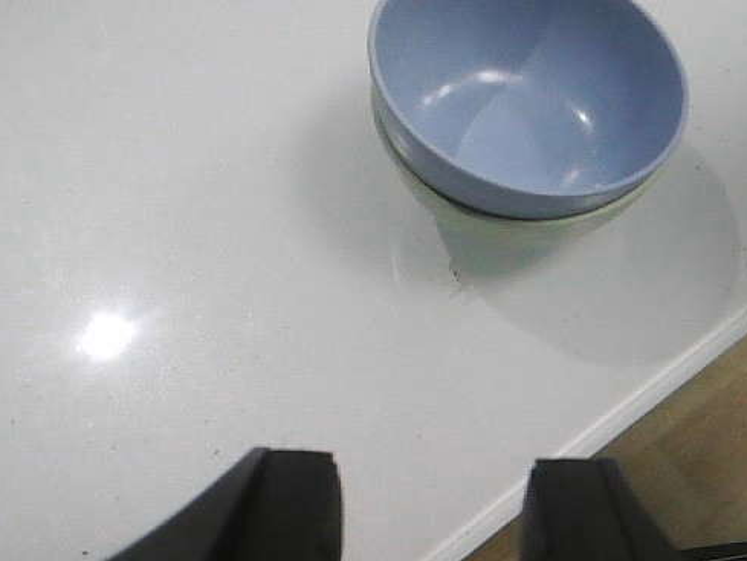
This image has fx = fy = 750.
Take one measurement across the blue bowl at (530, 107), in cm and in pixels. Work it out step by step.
Real size ≈ 12.1 cm
Edge pixels: (376, 109), (685, 109)
Size in pixels = 685 − 376 = 309 px
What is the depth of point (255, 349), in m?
0.330
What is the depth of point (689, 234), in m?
0.354
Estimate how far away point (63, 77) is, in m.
0.391
